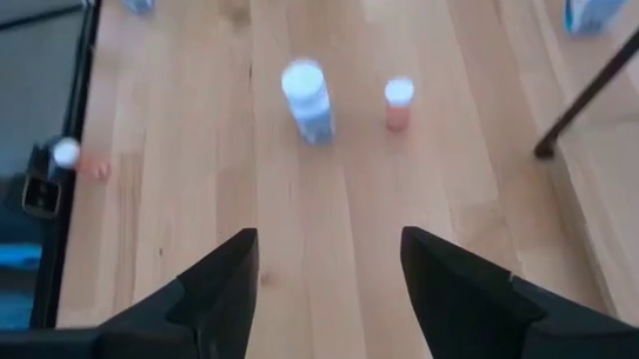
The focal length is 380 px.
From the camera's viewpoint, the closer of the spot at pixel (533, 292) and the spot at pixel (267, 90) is the spot at pixel (533, 292).
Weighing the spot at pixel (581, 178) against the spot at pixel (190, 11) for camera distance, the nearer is the spot at pixel (581, 178).
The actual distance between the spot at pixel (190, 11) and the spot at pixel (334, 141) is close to 29.1 cm.
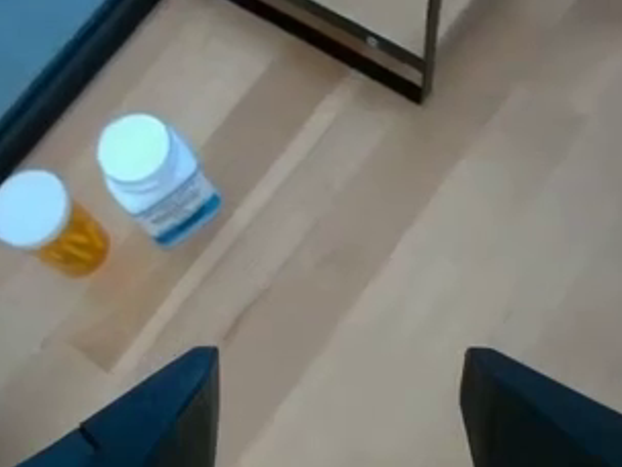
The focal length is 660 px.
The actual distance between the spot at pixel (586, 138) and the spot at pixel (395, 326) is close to 16.1 cm.
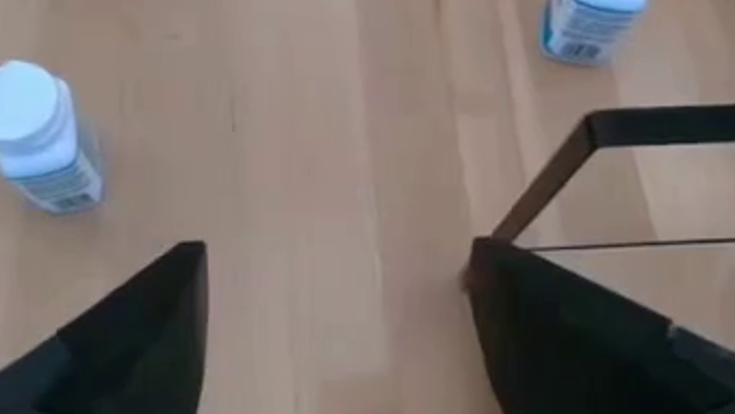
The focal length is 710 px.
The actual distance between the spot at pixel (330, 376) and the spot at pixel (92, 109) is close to 19.7 cm.
